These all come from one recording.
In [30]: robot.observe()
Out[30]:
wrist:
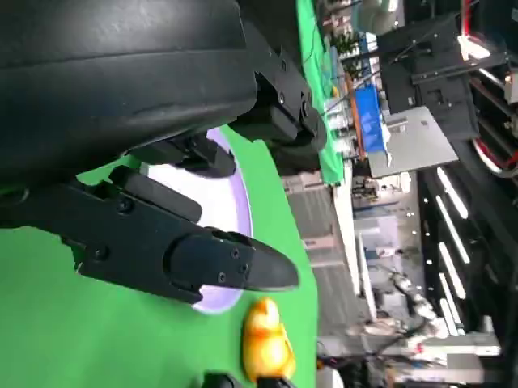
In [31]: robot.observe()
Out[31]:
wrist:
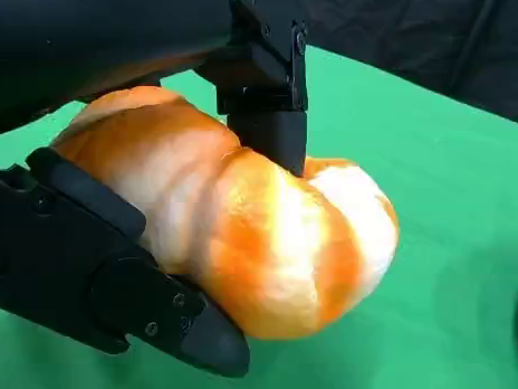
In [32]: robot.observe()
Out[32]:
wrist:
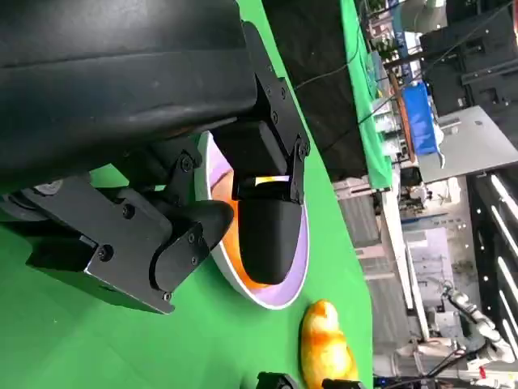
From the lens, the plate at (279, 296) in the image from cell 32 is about 0.29 m away.
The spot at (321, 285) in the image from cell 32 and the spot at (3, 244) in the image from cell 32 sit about 0.40 m from each other.
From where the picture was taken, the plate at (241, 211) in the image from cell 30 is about 0.41 m away.
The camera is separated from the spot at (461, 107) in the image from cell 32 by 2.16 m.
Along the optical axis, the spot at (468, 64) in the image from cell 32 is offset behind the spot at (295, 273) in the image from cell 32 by 1.77 m.
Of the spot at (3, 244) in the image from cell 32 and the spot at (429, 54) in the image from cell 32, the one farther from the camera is the spot at (429, 54) in the image from cell 32.
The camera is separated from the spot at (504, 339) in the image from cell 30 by 3.89 m.
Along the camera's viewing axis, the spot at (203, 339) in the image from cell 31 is 0.10 m out.
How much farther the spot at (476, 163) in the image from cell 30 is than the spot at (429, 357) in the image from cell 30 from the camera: 2.27 m.
